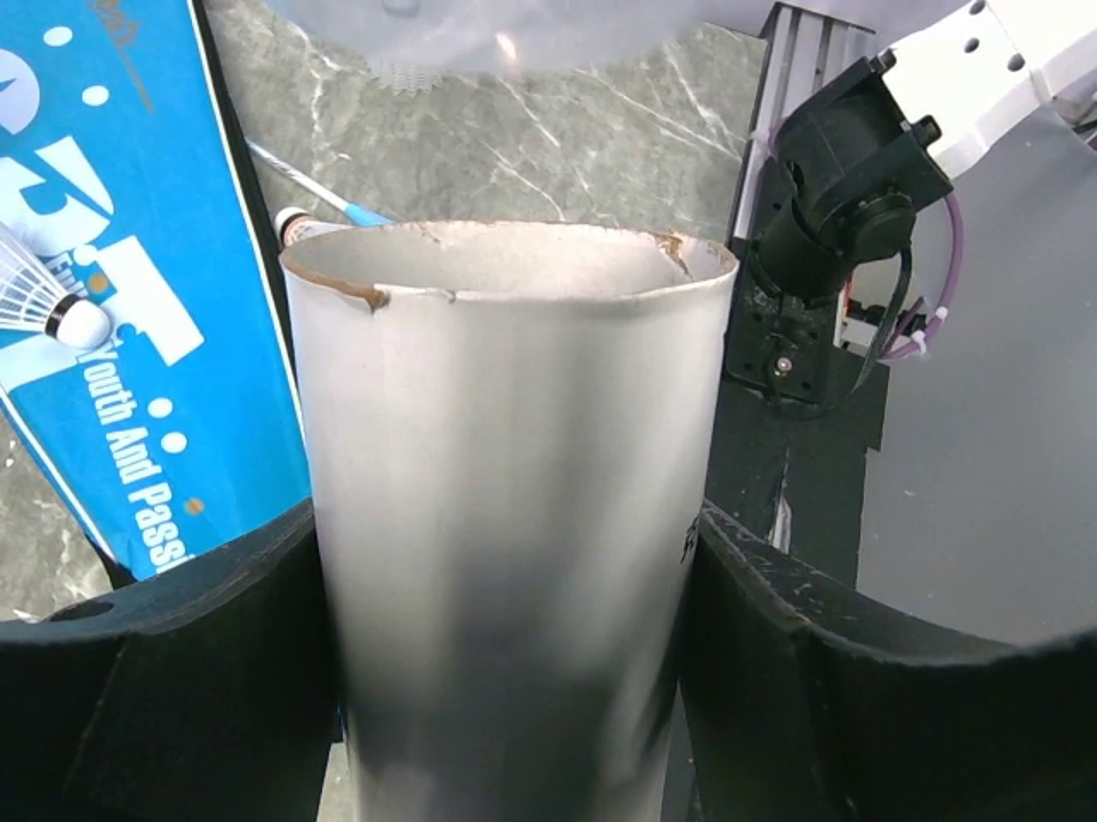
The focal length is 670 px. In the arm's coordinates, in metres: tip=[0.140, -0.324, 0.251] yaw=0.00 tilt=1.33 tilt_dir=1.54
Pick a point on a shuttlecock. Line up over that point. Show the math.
Shuttlecock: at (36, 303)
Going straight down, the gripper lands at: (481, 634)
Error right in the image ≈ -0.246 m
Error up in the image ≈ 0.153 m
Image right, in the arm's axes = (cos(yaw), sin(yaw)) = (cos(0.00), sin(0.00)) = (1.000, 0.000)
Image up, in the arm's axes = (-sin(yaw), cos(yaw)) = (0.000, 1.000)
Move = error right * image right + error up * image up = -0.246 * (1.000, 0.000) + 0.153 * (0.000, 1.000) = (-0.246, 0.153) m
Target = tip + move = (0.140, -0.324) + (-0.246, 0.153) = (-0.106, -0.171) m
Distance to move = sqrt((-0.246)^2 + 0.153^2) = 0.290 m
Lined up before the move (within 0.02 m)? 0.290 >= 0.02, so no
